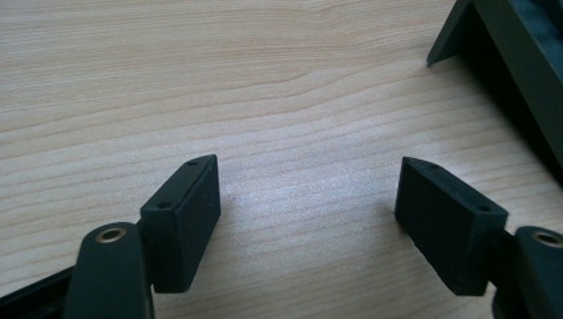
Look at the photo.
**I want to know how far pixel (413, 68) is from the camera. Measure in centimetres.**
14 centimetres

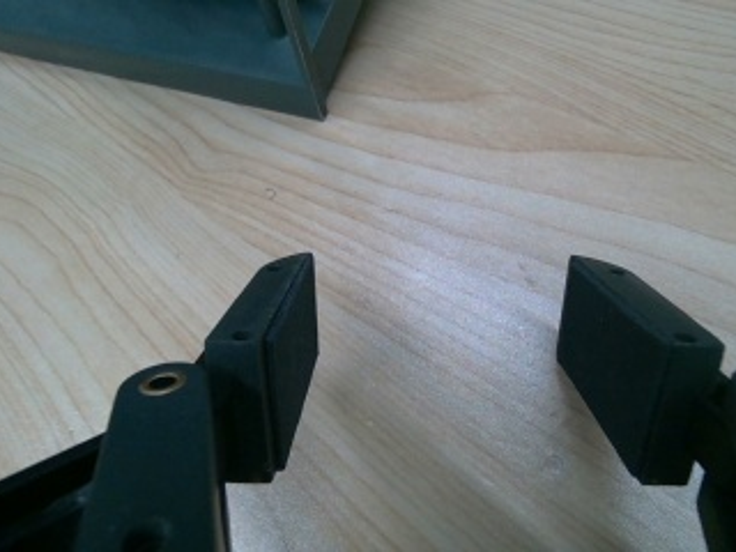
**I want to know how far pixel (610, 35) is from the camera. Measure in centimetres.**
16 centimetres

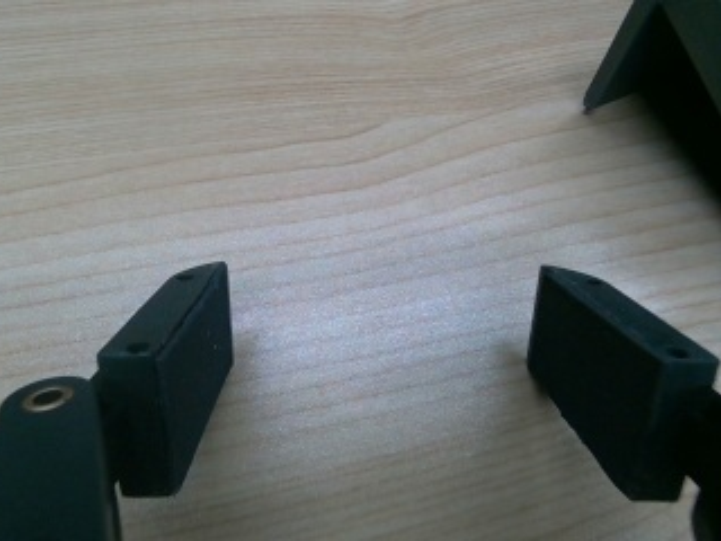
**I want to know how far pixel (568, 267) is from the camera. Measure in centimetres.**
12 centimetres

